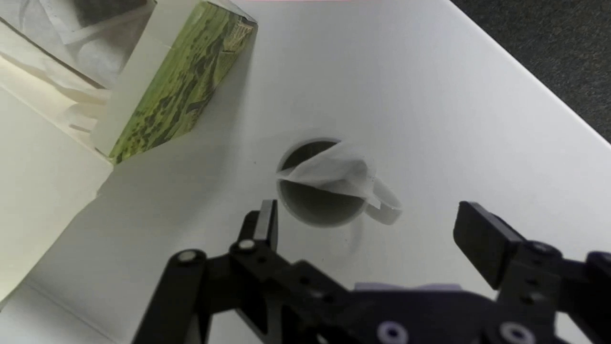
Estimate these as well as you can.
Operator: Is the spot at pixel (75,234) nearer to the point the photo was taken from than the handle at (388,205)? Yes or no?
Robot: No
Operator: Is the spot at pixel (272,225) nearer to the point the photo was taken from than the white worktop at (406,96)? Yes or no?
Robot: Yes
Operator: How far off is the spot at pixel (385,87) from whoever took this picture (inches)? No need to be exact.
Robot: Roughly 13in
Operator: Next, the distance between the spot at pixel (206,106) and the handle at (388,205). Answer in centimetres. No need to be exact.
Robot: Roughly 21cm
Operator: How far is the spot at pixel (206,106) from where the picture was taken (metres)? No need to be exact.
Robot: Roughly 0.35m
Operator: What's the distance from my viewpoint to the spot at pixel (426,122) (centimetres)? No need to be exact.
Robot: Roughly 33cm
